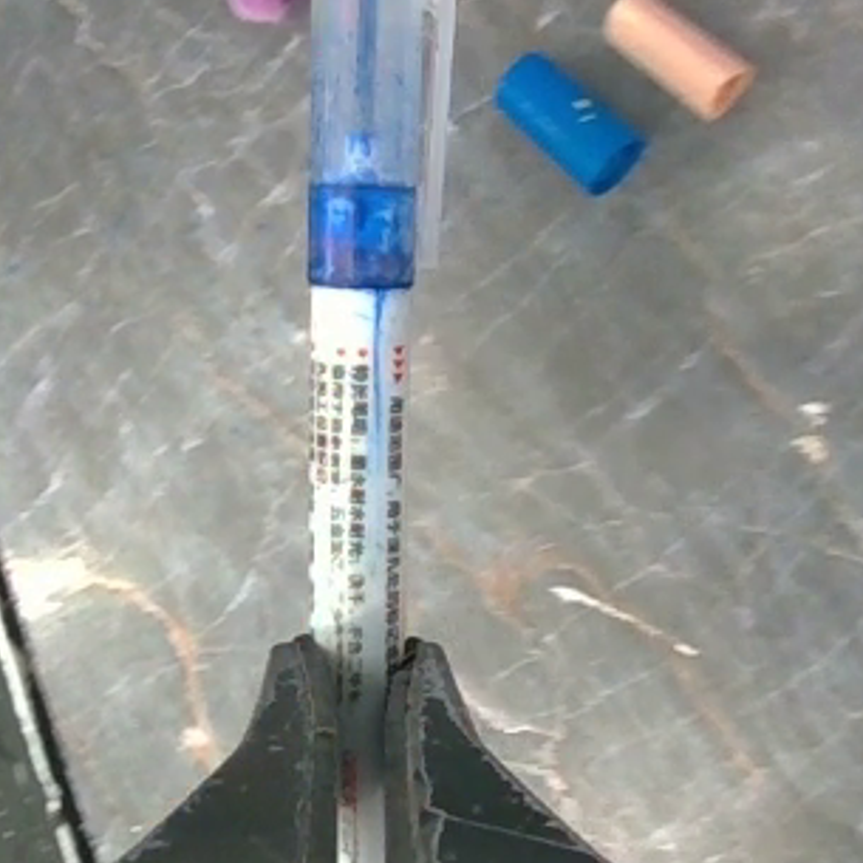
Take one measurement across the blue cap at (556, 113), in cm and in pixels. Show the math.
Real span ≈ 3.4 cm
Endpoints: (508, 71), (627, 175)
Span in the image = sqrt((627 - 508)^2 + (175 - 71)^2) = 158 px
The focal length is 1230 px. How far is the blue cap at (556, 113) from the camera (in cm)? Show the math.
Depth = focal length * real span / span in the image = 1230 * 3.4 / 158 = 26.5 cm
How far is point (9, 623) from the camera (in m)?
0.34
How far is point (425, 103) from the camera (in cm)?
13.5
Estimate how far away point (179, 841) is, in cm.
8.8
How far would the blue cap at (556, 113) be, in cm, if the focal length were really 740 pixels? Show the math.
Depth = focal length * real span / span in the image = 740 * 3.4 / 158 = 15.9 cm
